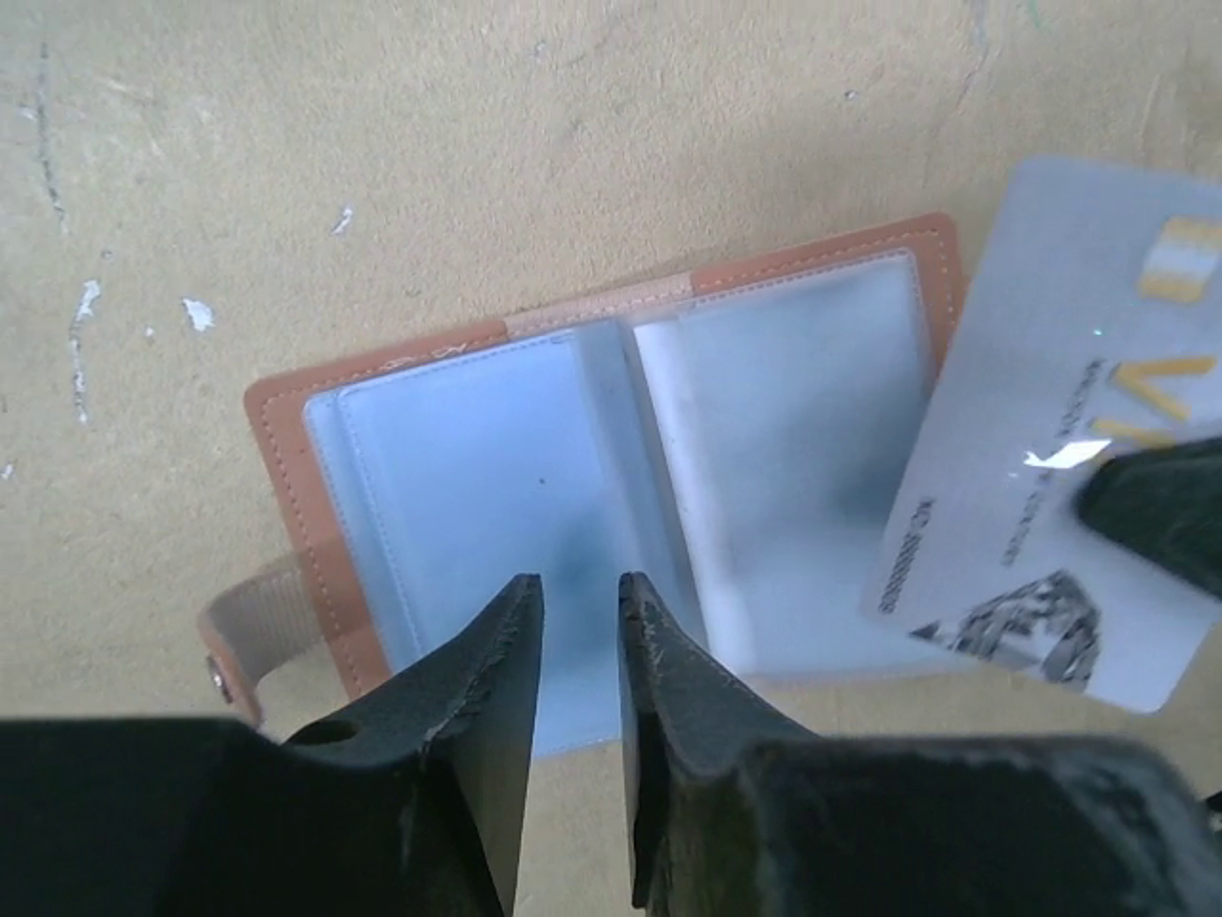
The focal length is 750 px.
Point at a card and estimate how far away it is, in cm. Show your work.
Pixel: (1089, 339)
Edge pixels: (1018, 672), (1187, 178)
Apparent span = √((1187 − 1018)² + (672 − 178)²) = 522 px
Actual span ≈ 8.6 cm
Depth = focal length × actual span ÷ apparent span = 750 × 8.6 ÷ 522 = 12.4 cm
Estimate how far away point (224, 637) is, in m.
0.170
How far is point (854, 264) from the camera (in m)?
0.176
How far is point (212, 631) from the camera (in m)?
0.170
